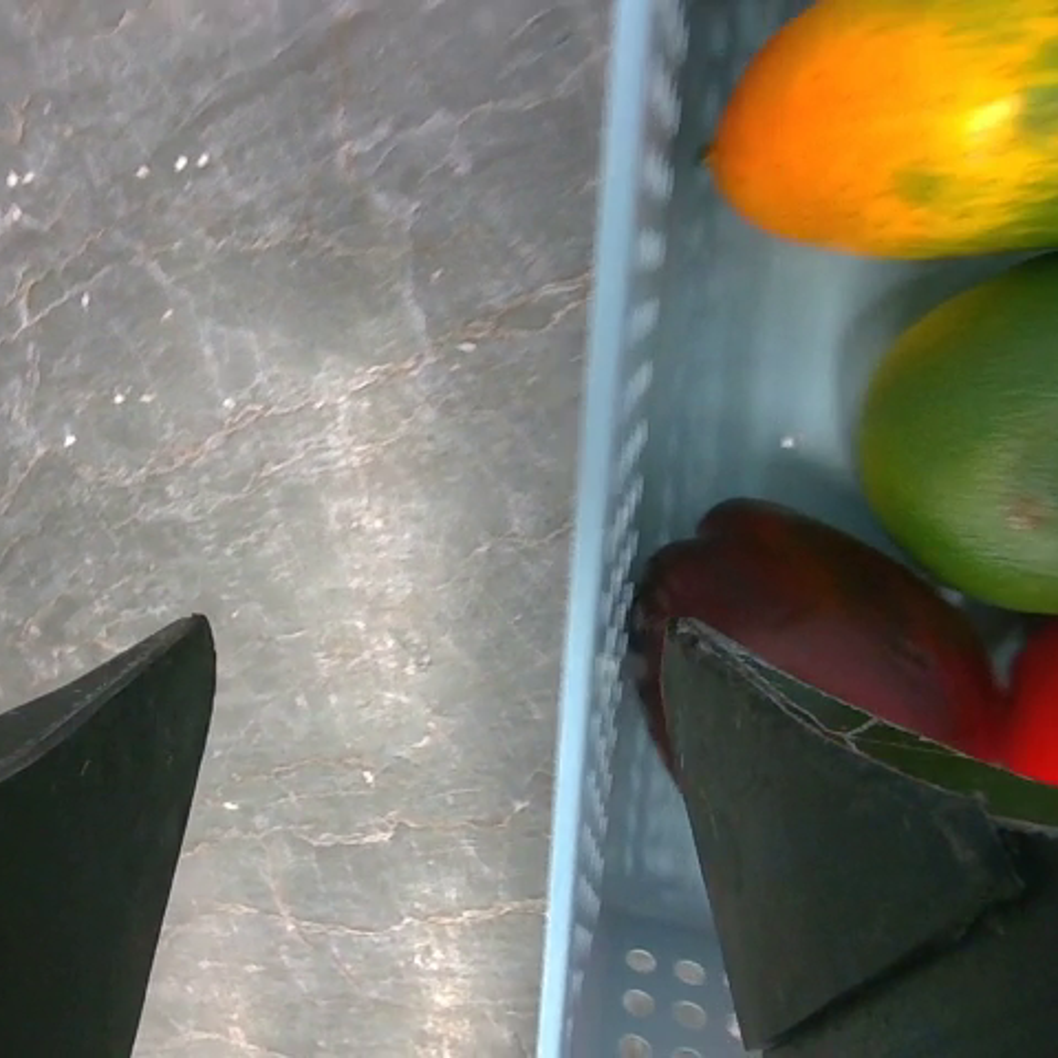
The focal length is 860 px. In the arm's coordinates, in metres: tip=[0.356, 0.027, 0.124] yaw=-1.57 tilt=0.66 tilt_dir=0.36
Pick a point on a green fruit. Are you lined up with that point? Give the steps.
Green fruit: at (1006, 417)
Going straight down, the gripper lands at: (537, 488)
Gap right in the image ≈ 0.100 m
Gap up in the image ≈ 0.034 m
Image right, in the arm's axes = (cos(yaw), sin(yaw)) = (cos(-1.57), sin(-1.57)) = (0.001, -1.000)
Image up, in the arm's axes = (-sin(yaw), cos(yaw)) = (1.000, 0.001)
Move = gap right × image right + gap up × image up = 0.100 × (0.001, -1.000) + 0.034 × (1.000, 0.001) = (0.034, -0.100) m
New position = tip + move = (0.356, 0.027) + (0.034, -0.100) = (0.390, -0.073) m
Distance to move = √(0.034² + (-0.100)²) = 0.106 m
Lined up (within 0.02 m)? 0.106 ≥ 0.02, so no
